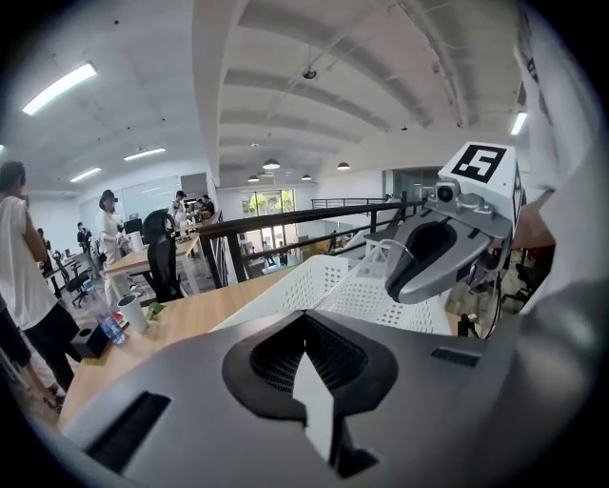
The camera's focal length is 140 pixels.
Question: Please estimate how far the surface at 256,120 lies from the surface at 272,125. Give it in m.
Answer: 0.507 m

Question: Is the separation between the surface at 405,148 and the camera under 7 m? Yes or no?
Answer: yes

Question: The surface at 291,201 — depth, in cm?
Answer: 641.0 cm

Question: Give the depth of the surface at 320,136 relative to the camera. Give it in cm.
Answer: 474.1 cm

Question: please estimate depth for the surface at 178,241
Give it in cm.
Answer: 146.9 cm

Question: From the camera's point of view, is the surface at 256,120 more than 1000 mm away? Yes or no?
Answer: yes

